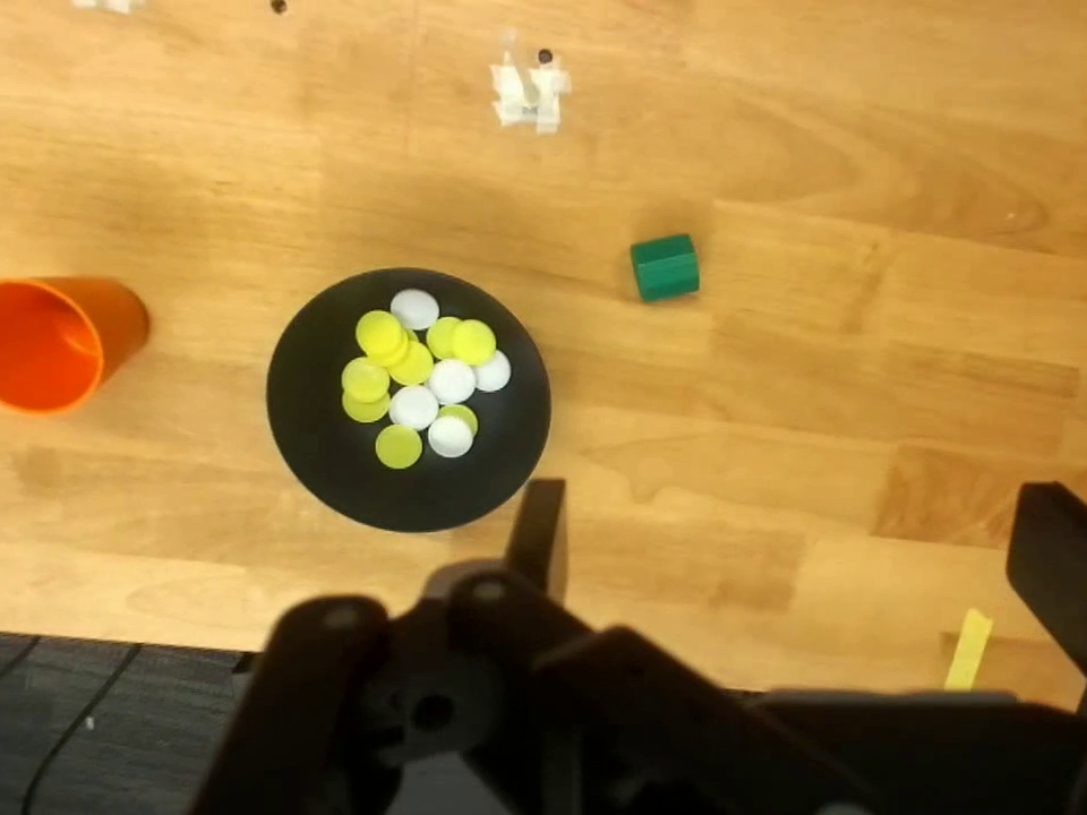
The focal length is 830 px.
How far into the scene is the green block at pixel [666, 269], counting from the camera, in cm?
roughly 52.4 centimetres

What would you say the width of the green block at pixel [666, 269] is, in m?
roughly 0.041 metres

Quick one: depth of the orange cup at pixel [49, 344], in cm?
roughly 51.6 centimetres

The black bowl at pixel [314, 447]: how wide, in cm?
roughly 17.1 centimetres

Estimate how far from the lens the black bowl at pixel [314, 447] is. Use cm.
roughly 53.2 centimetres

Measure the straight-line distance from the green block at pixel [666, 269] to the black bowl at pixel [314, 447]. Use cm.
roughly 25.1 centimetres

